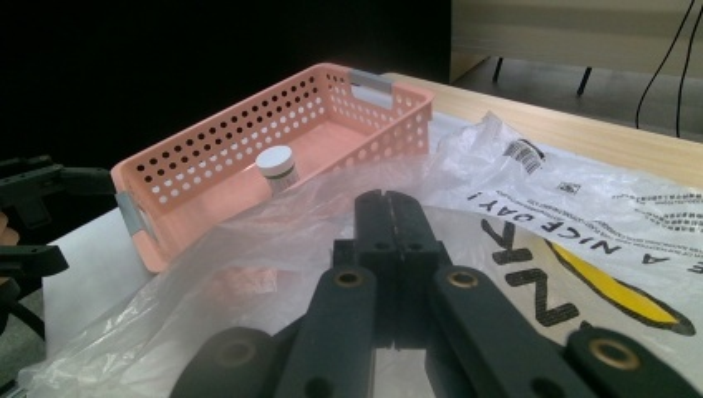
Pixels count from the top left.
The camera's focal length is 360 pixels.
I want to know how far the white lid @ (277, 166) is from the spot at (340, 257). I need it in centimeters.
Around 29.9 centimeters
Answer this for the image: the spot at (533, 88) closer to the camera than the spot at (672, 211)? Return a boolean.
False
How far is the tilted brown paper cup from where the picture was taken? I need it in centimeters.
Not in the image
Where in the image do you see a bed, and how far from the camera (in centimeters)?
Not in view
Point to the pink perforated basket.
(206, 145)
